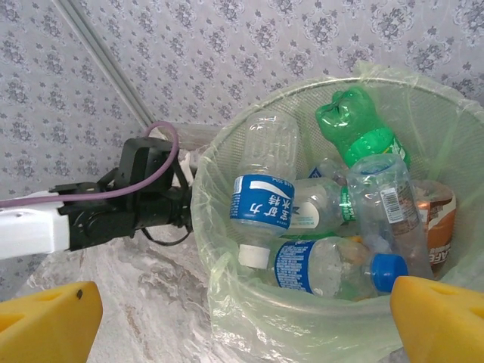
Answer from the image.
Relative to where the hand is now, is the green bottle seen at x=361, y=128 left or right?
Answer:
right
is the red-orange bottle seen at x=437, y=219 more right than the gripper fingers
Answer:
yes
distance gripper fingertips→the blue-labelled bottle seen at x=261, y=192?
Answer:
19.5cm
L/R offset to the blue-capped bottle seen at x=333, y=265 from the tips?
Answer:
right 7.8cm
